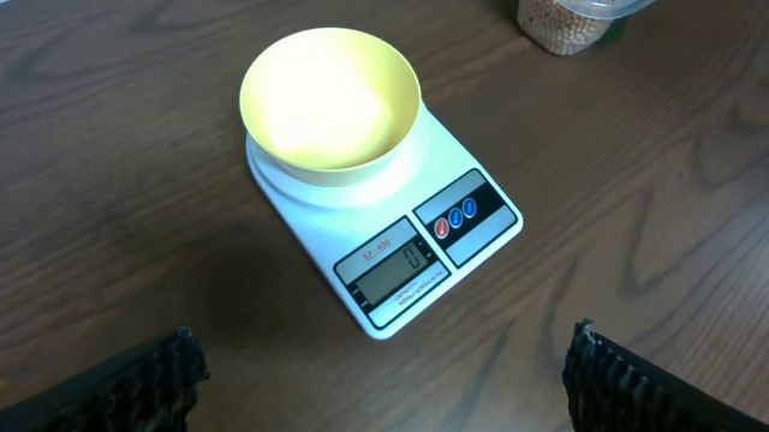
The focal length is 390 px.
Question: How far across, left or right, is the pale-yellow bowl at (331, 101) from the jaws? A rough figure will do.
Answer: Probably 4 centimeters to the left.

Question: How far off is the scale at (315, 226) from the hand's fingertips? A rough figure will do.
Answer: Around 20 centimeters to the scale at (315, 226).

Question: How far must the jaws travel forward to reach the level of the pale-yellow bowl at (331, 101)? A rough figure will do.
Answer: Around 24 centimeters forward.

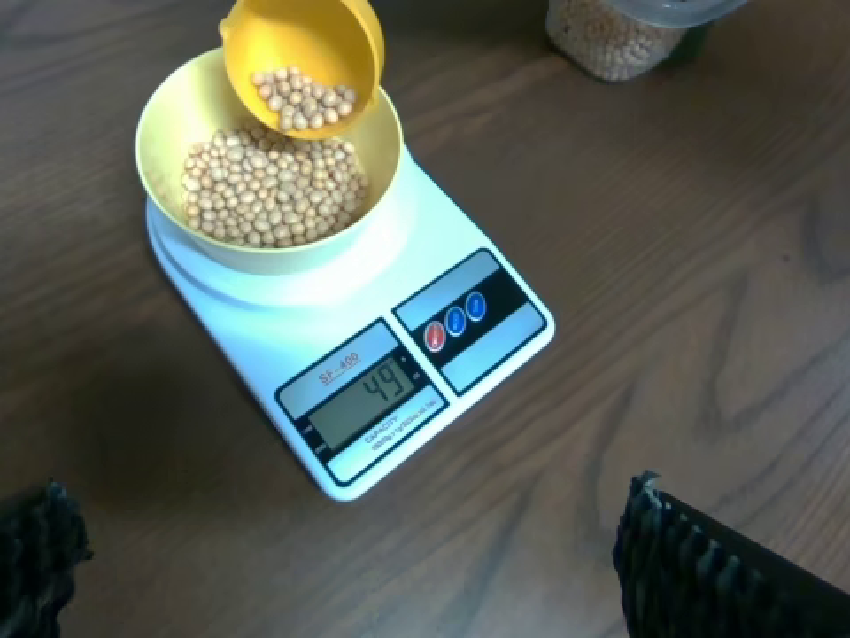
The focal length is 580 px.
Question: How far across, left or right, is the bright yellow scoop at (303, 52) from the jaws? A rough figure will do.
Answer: Probably 2 centimeters to the left.

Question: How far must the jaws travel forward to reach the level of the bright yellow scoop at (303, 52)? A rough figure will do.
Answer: Around 22 centimeters forward.

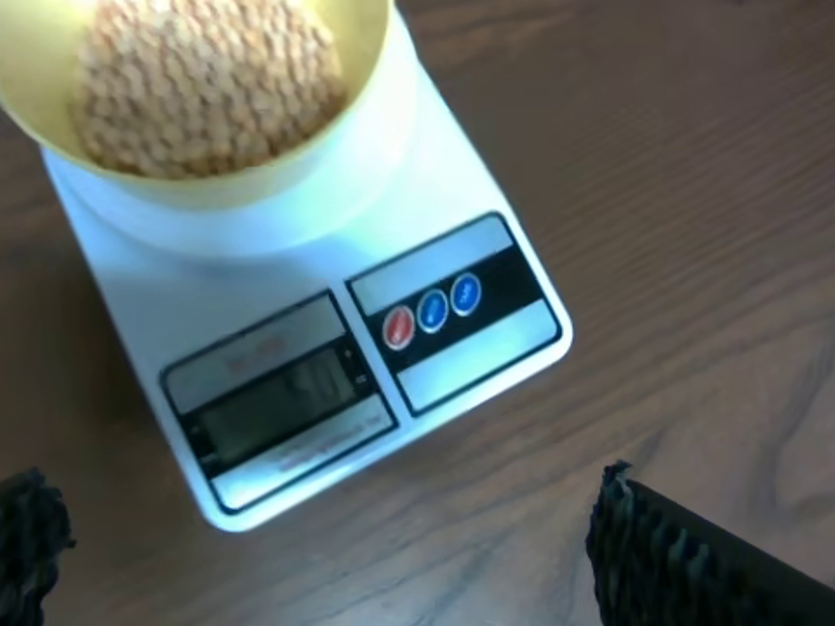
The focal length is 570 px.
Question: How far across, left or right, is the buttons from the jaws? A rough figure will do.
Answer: Probably 4 centimeters to the right.

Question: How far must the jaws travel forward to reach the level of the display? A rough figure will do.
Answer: Around 9 centimeters forward.

